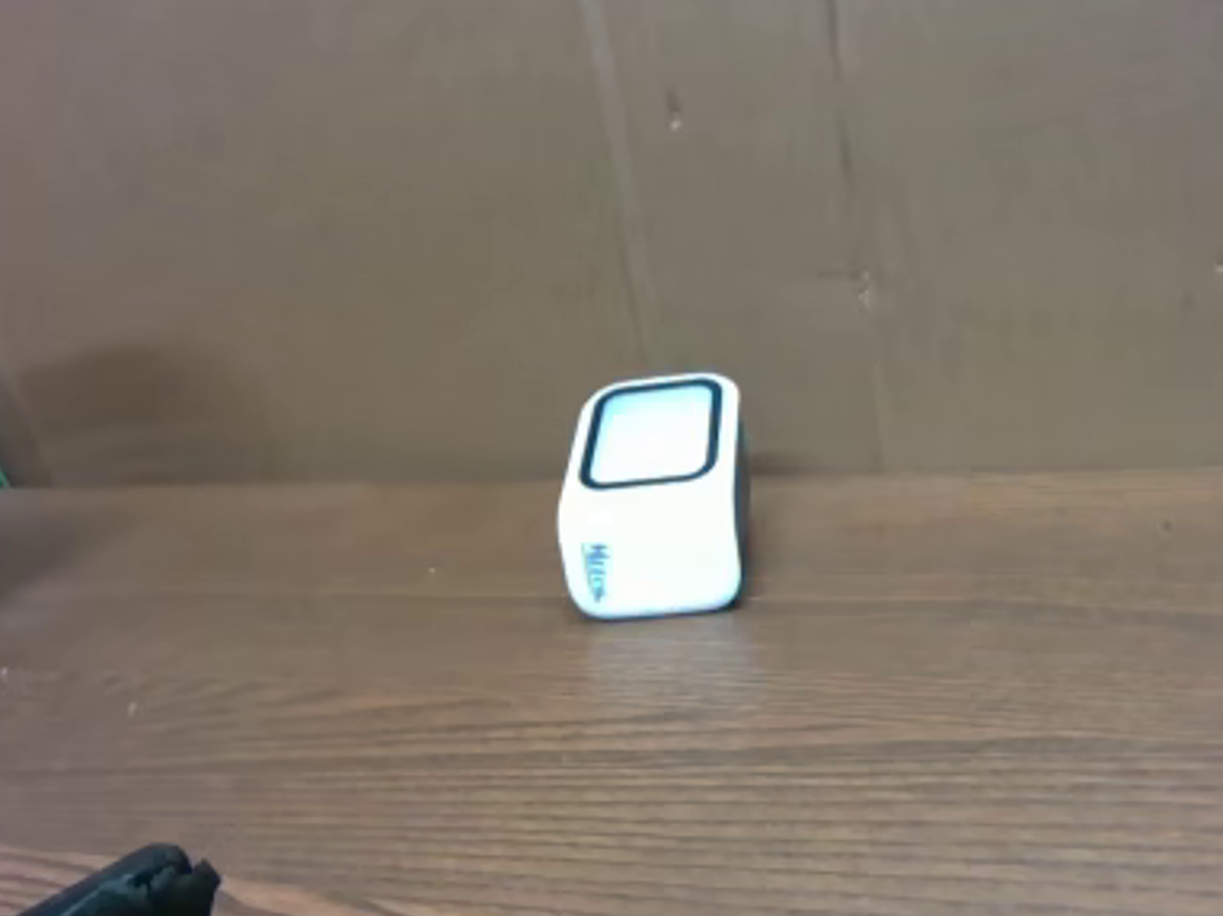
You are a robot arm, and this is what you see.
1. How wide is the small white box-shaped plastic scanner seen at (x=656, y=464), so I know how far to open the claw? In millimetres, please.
92
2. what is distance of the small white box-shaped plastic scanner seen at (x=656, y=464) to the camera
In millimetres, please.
529
